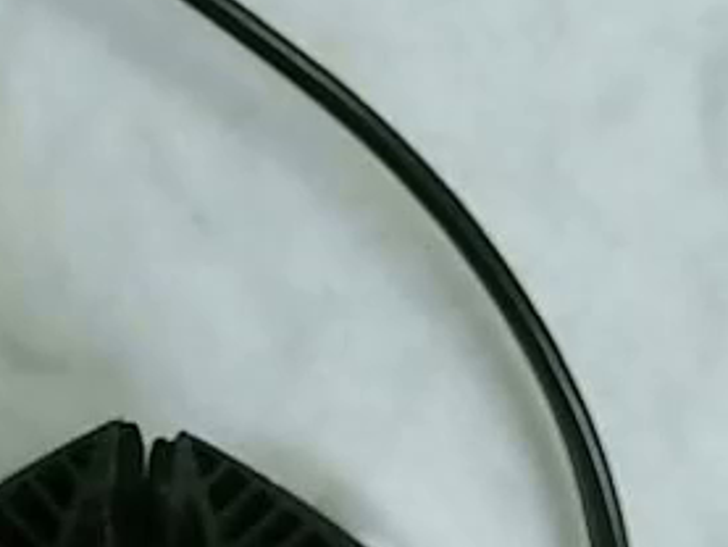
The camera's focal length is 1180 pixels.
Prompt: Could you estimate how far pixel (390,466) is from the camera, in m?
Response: 0.139 m.

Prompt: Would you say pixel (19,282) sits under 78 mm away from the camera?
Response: No.

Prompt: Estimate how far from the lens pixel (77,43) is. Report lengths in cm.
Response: 13.2 cm.

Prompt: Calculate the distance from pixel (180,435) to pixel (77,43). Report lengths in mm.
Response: 46 mm.

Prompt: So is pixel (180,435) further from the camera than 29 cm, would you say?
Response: No.

